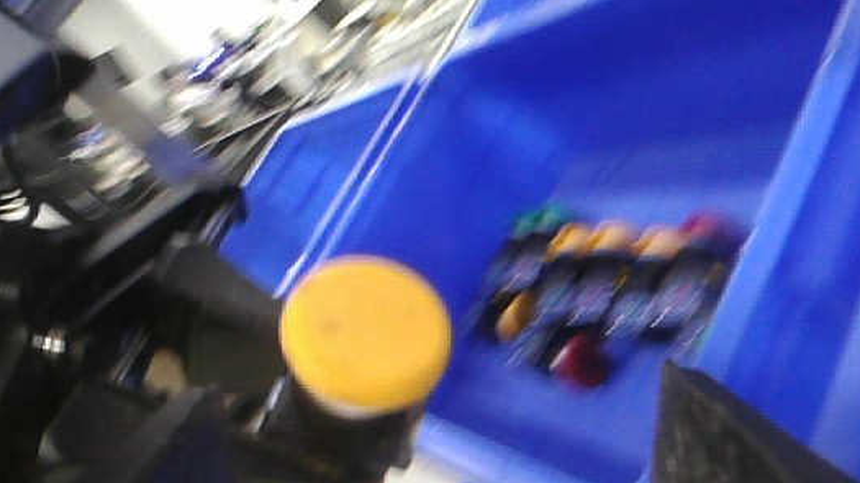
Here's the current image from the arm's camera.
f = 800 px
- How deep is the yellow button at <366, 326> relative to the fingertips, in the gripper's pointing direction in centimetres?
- around 5.6 cm
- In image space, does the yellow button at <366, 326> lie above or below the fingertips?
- above
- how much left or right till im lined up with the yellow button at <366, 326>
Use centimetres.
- left by 1.5 cm
